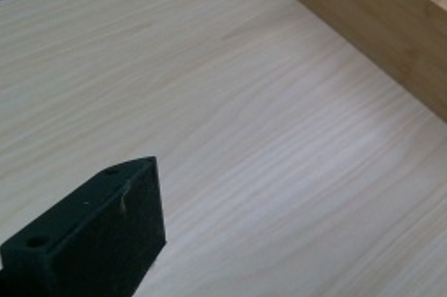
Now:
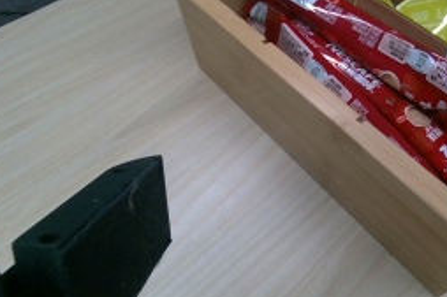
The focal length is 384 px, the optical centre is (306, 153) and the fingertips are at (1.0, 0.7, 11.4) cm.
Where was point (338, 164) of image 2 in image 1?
[424, 45]
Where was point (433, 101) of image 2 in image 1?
out of view
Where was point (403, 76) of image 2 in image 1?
out of view
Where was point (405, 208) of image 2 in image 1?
out of view
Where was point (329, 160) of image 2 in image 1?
[415, 45]
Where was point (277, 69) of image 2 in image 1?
out of view
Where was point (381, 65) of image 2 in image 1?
out of view
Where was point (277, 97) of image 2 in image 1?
out of view
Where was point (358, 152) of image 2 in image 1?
out of view
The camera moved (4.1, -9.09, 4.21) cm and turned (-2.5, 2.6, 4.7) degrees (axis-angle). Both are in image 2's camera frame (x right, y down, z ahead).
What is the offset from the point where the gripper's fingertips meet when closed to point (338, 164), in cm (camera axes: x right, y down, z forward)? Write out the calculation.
Same point in image 1: (424, 45)
Lens distortion: small
With the camera's turn undone = (424, 45) rotated by (2.5, -2.6, -4.7) degrees = (397, 19)
Disparity in y = 19 - 164 = -145 px
Pixels from centre = 19 - 153 = -134 px
Depth = (focal length * move down - pixels from centre * move ahead) / disparity = (384 * (-9.09) - (-134) * 4.21) / (-145) = (-3490.56 - (-564.14)) / (-145) = -2926.42 / (-145) = 20.2 cm
Right of the camera = (x - centre x) * depth / focal length = (338 - 306) * 20.2 / 384 = 1.7 cm
Down from the camera = (y - centre y) * depth / focal length = (164 - 153) * 20.2 / 384 = 0.6 cm
From the fingertips = (right, down, depth) - fingertips = (1.7, 0.6, 20.2) - (1.0, 0.7, 11.4) = (0.7, -0.1, 8.8) cm
Would closing now pinch that exact spot? no
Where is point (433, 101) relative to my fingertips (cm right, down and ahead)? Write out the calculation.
Same point in image 1: out of view, so can't triangulate
Depth: about 18.7 cm
Right of the camera = (x - centre x) * depth / focal length = (433 - 306) * 18.7 / 384 = 6.2 cm
Down from the camera = (y - centre y) * depth / focal length = (101 - 153) * 18.7 / 384 = -2.5 cm
From the fingertips = (right, down, depth) - fingertips = (6.2, -2.5, 18.7) - (1.0, 0.7, 11.4) = (5.2, -3.2, 7.3) cm
Would closing now pinch that exact spot? no
